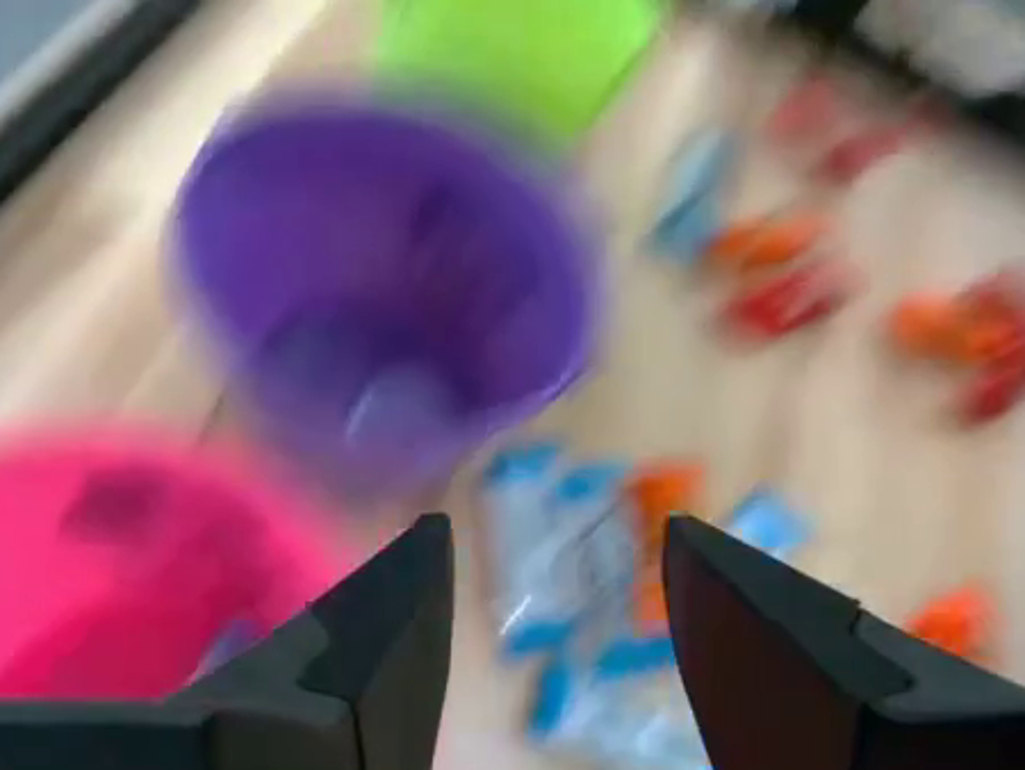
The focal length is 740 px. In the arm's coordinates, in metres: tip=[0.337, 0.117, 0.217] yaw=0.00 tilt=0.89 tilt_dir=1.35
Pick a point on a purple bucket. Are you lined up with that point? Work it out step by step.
Purple bucket: at (388, 260)
Where the gripper would land, going straight down: (380, 722)
Offset right in the picture ≈ -0.016 m
Offset up in the picture ≈ 0.195 m
Picture right, in the arm's axes = (cos(yaw), sin(yaw)) = (cos(0.00), sin(0.00)) = (1.000, 0.000)
Picture up, in the arm's axes = (-sin(yaw), cos(yaw)) = (0.000, 1.000)
Move = offset right × picture right + offset up × picture up = -0.016 × (1.000, 0.000) + 0.195 × (0.000, 1.000) = (-0.016, 0.195) m
Goal = tip + move = (0.337, 0.117) + (-0.016, 0.195) = (0.321, 0.312) m
Distance to move = √((-0.016)² + 0.195²) = 0.196 m
Lined up (within 0.02 m)? 0.196 ≥ 0.02, so no
